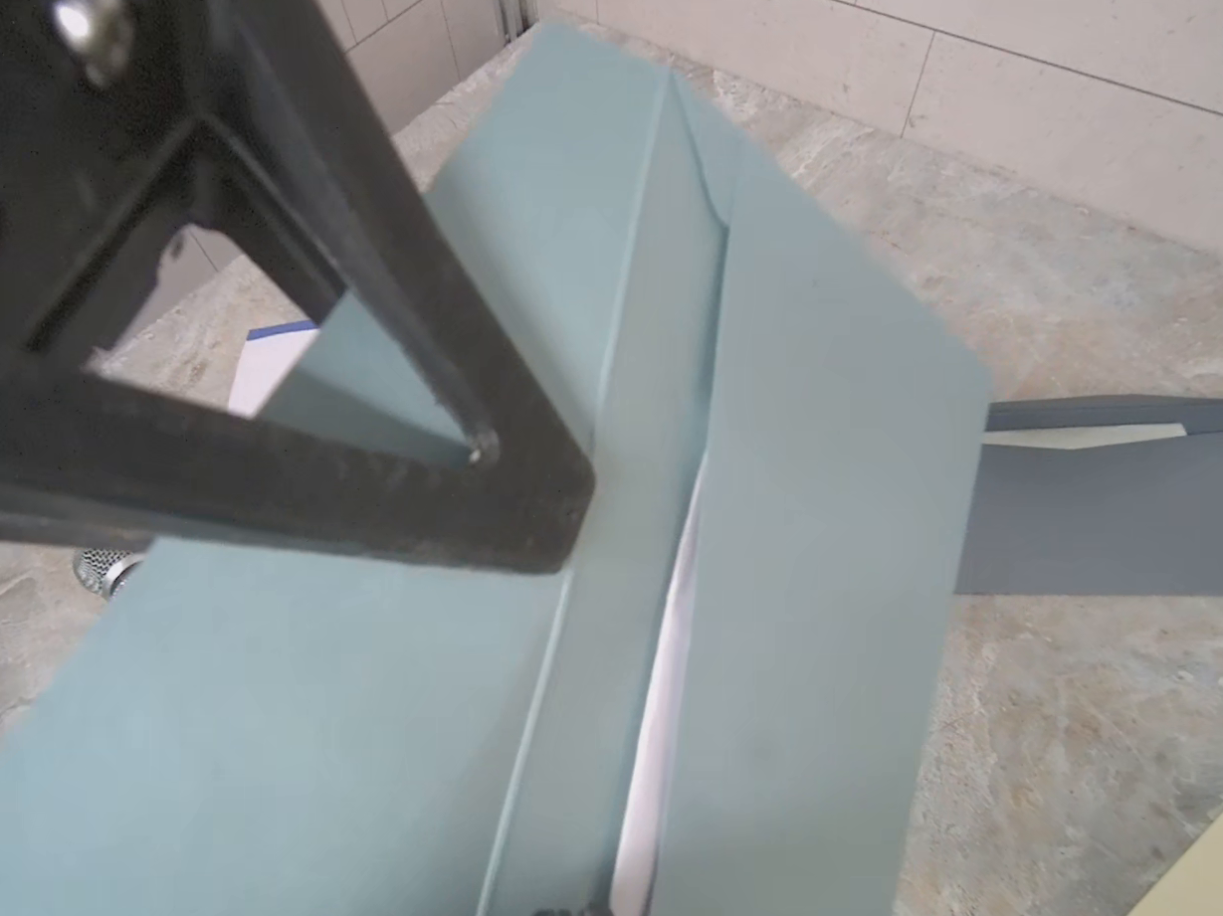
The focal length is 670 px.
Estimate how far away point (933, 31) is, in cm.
45.1
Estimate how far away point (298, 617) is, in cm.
8.0
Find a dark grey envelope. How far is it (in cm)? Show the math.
Pixel: (1138, 512)
Endpoints: (1156, 594), (1158, 395)
Size in the image = sqrt((1158 - 1156)^2 + (594 - 395)^2) = 199 px
Actual size: about 11.2 cm
Distance = focal length * actual size / size in the image = 670 * 11.2 / 199 = 37.7 cm
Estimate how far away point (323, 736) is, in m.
0.080
